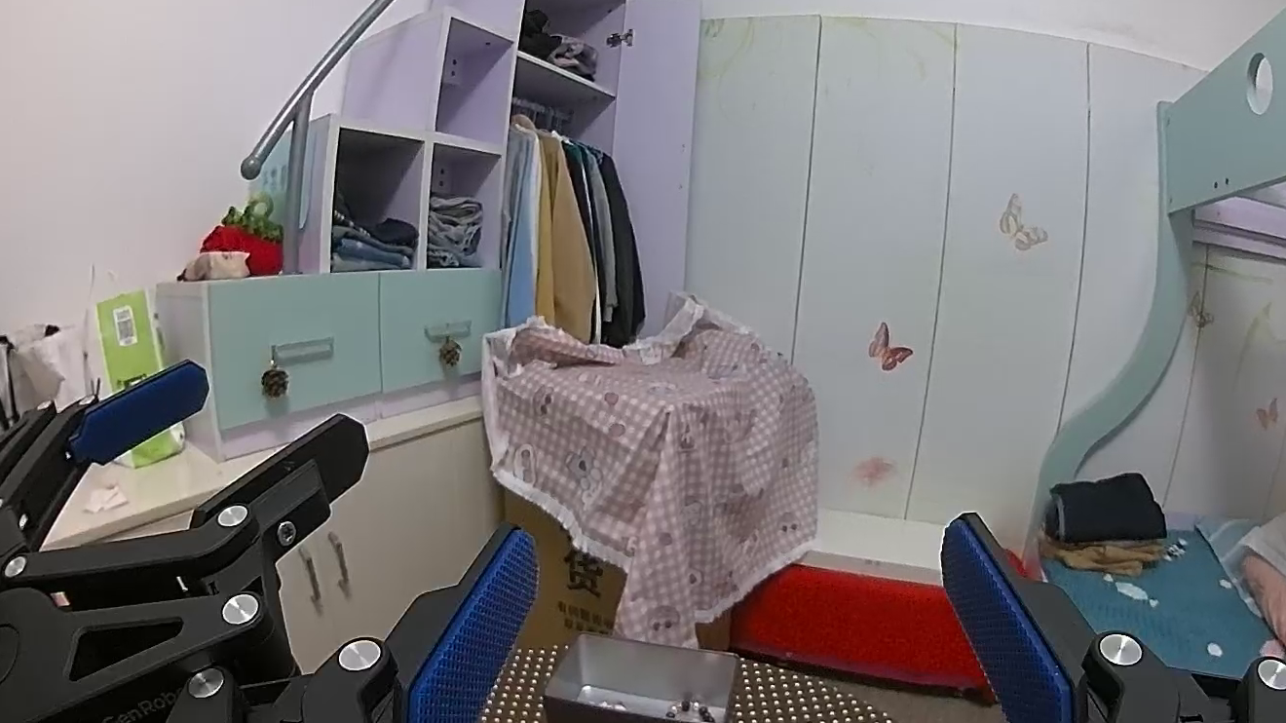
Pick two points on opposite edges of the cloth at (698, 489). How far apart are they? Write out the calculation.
Actual span ≈ 70.9 cm
Endpoints: (583, 344), (766, 576)
Span in the image = √((766 - 583)² + (576 - 344)²) = 295 px
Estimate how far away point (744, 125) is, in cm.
169.2
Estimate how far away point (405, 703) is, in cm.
6.7
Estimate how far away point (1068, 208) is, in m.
1.414
